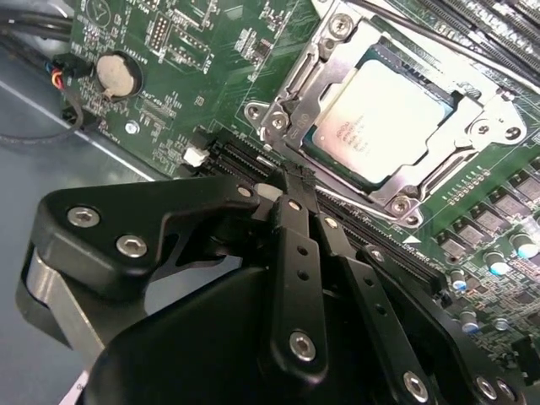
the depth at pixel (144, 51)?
~16 centimetres
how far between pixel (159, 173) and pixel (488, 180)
~17 centimetres
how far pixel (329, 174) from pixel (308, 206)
~3 centimetres
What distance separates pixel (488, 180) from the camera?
~15 centimetres
